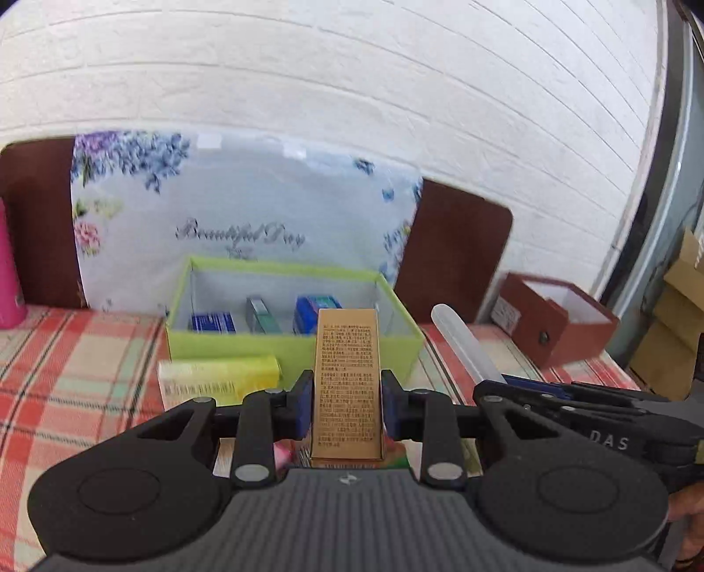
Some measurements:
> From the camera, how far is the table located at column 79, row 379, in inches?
about 11.0in
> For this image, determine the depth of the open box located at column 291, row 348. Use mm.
about 322mm
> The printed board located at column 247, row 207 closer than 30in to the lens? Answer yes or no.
yes
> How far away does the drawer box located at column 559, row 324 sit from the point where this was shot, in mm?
about 485mm
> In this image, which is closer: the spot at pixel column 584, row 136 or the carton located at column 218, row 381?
the carton located at column 218, row 381
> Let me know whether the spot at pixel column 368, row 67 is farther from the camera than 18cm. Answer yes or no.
yes
